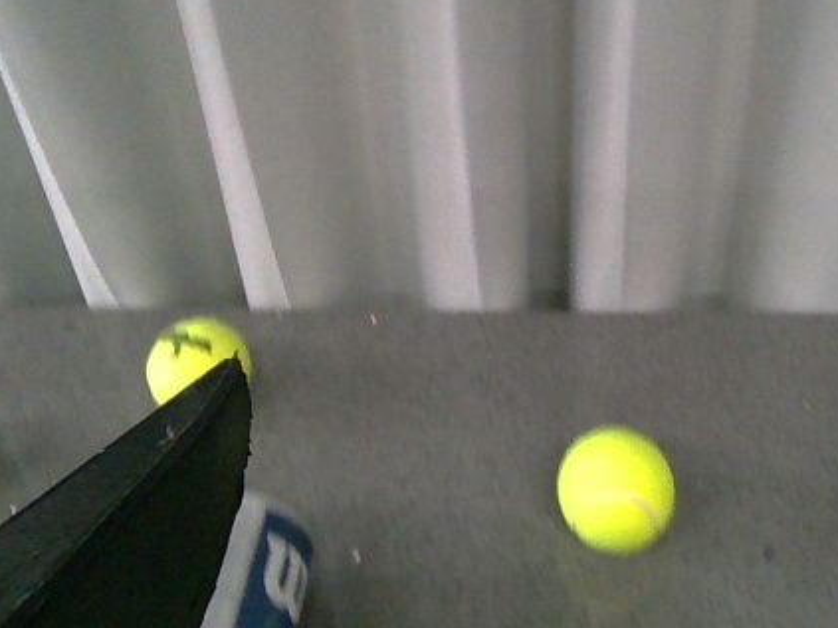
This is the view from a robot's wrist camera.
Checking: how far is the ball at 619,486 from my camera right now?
44.0 centimeters.

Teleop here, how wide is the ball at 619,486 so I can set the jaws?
6.8 centimeters.

